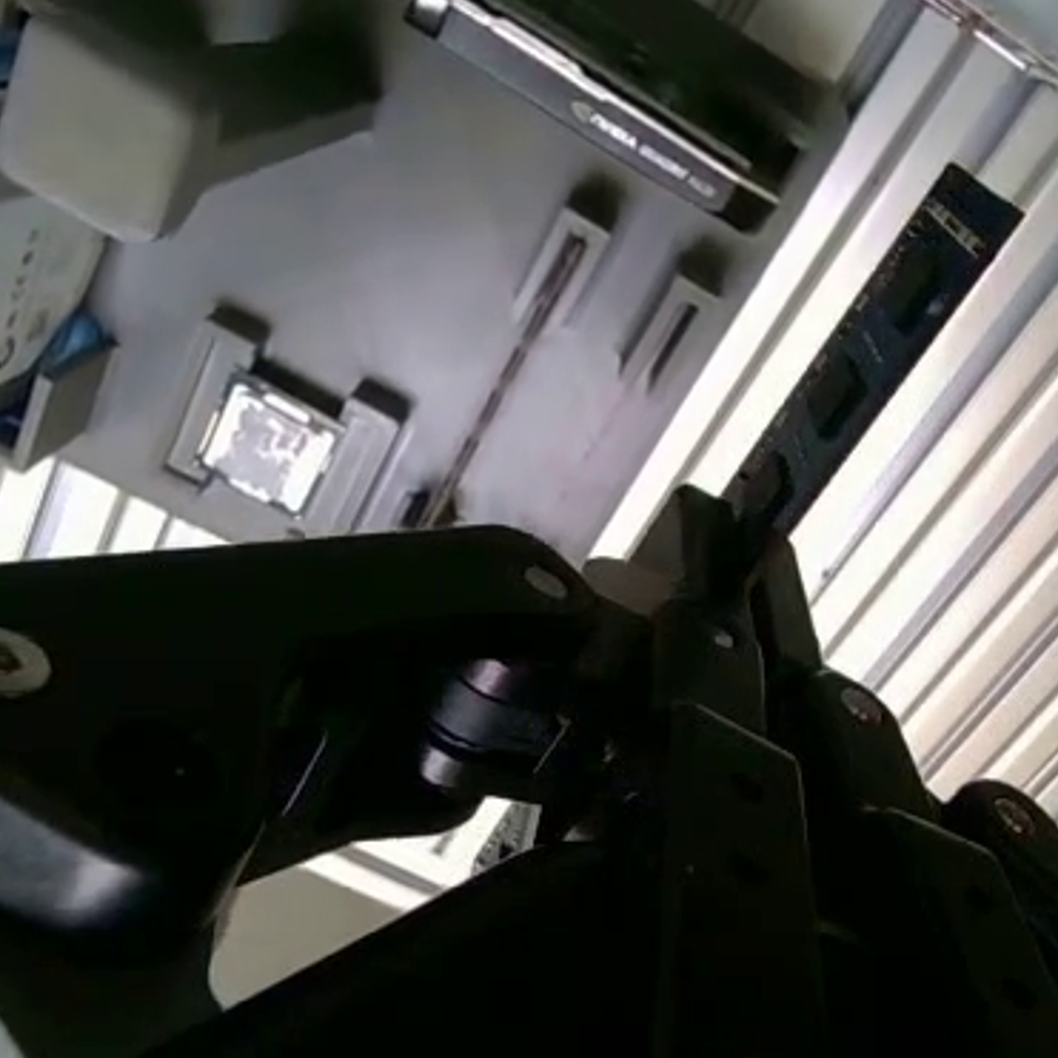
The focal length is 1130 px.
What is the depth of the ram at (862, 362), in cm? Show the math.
True size ≈ 4.1 cm
Endpoints: (788, 467), (987, 188)
Size in pixels = √((987 − 788)² + (467 − 188)²) = 343 px
Distance = focal length × true size ÷ size in pixels = 1130 × 4.1 ÷ 343 = 13.5 cm
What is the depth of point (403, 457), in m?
0.360
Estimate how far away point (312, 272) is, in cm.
33.2
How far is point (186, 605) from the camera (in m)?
0.085
